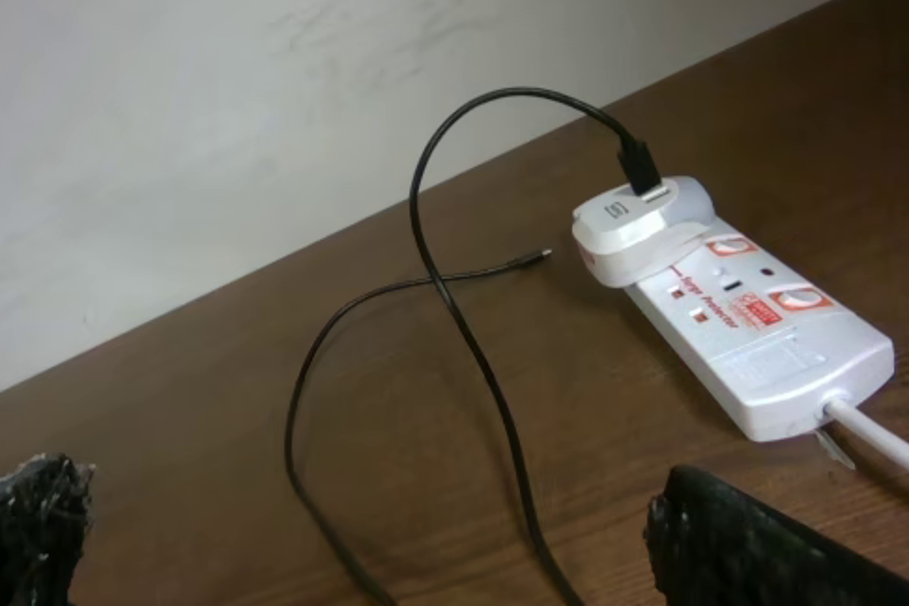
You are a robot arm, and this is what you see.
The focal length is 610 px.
Prompt: With the gripper opened to 16cm, will the white power strip socket at (773, 343) fit between the fingers?
Response: Yes.

Prompt: Quick one: depth of the white power strip socket at (773, 343)? Answer in cm. Answer in a sentence.
Response: Its depth is about 26.0cm.

